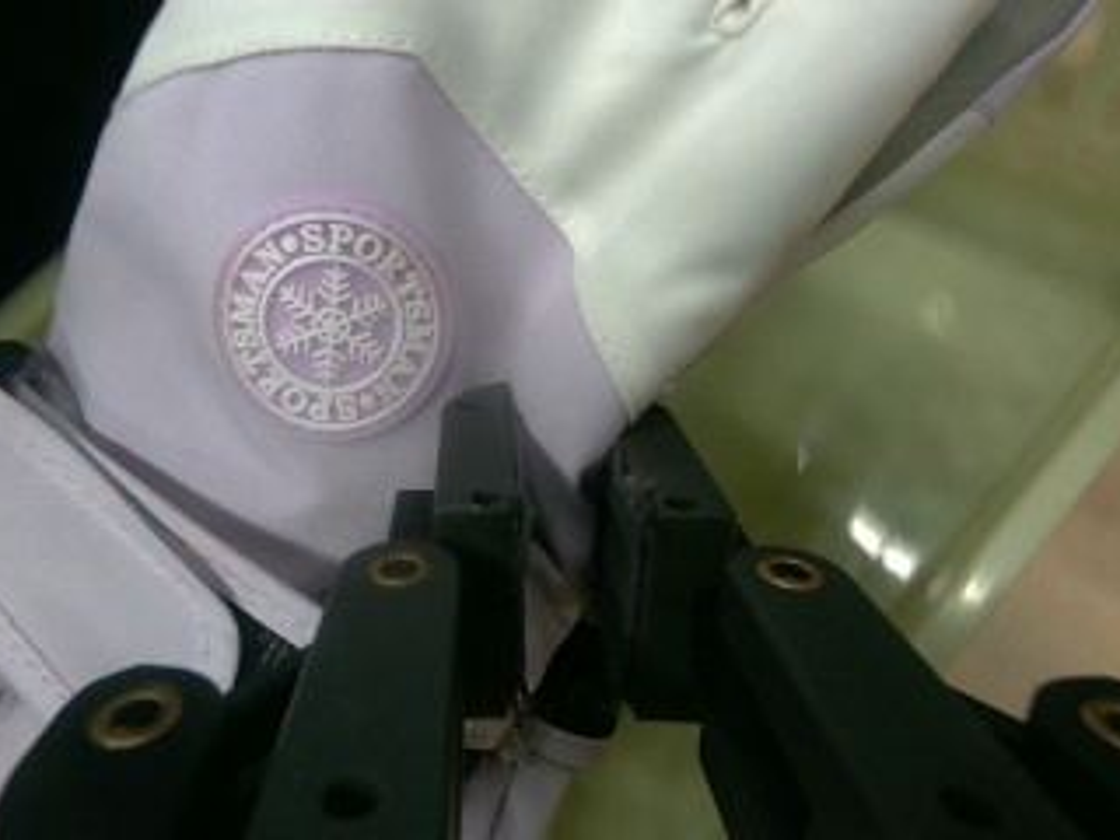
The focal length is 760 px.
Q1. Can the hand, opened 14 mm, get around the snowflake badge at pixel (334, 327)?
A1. Nope

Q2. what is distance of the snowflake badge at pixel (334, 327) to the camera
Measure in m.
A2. 0.097 m

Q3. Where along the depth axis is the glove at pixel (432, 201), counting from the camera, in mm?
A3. 94 mm

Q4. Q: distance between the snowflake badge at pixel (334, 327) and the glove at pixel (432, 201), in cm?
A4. 2.0 cm

